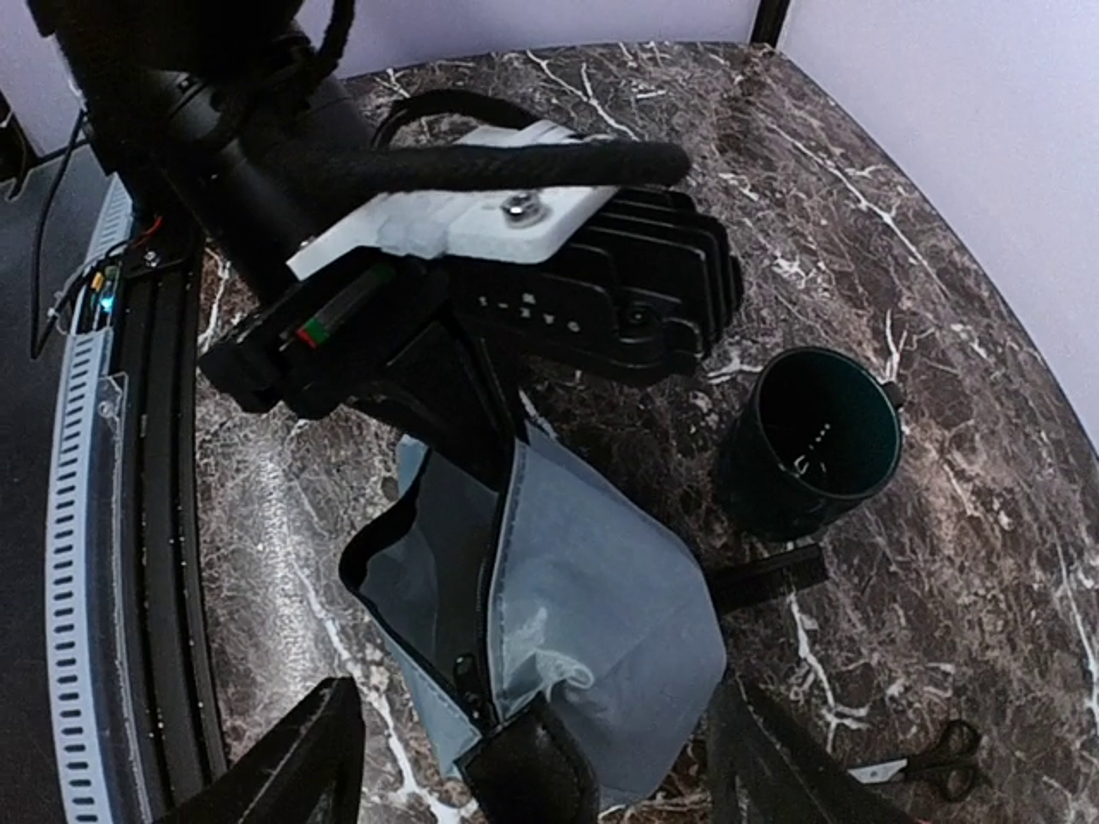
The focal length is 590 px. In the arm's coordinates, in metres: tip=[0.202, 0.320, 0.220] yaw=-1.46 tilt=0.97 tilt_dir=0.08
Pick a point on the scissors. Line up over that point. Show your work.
Scissors: at (948, 768)
Spot straight below the gripper: (530, 714)
Error right in the picture ≈ 0.258 m
Error up in the picture ≈ -0.064 m
Picture right, in the arm's axes = (cos(yaw), sin(yaw)) = (cos(-1.46), sin(-1.46)) = (0.111, -0.994)
Picture up, in the arm's axes = (-sin(yaw), cos(yaw)) = (0.994, 0.111)
Move = error right × picture right + error up × picture up = 0.258 × (0.111, -0.994) + (-0.064) × (0.994, 0.111) = (-0.035, -0.264) m
Goal = tip + move = (0.202, 0.320) + (-0.035, -0.264) = (0.167, 0.056) m
Length of the move = √((-0.035)² + (-0.264)²) = 0.266 m
Lined up before the move (within 0.02 m)? 0.266 ≥ 0.02, so no
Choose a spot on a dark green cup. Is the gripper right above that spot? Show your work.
Dark green cup: at (811, 447)
Spot straight below the gripper: (530, 714)
Error right in the picture ≈ 0.183 m
Error up in the picture ≈ 0.150 m
Picture right, in the arm's axes = (cos(yaw), sin(yaw)) = (cos(-1.46), sin(-1.46)) = (0.111, -0.994)
Picture up, in the arm's axes = (-sin(yaw), cos(yaw)) = (0.994, 0.111)
Move = error right × picture right + error up × picture up = 0.183 × (0.111, -0.994) + 0.150 × (0.994, 0.111) = (0.169, -0.165) m
Goal = tip + move = (0.202, 0.320) + (0.169, -0.165) = (0.371, 0.155) m
Length of the move = √(0.169² + (-0.165)²) = 0.236 m
Lined up (within 0.02 m)? 0.236 ≥ 0.02, so no
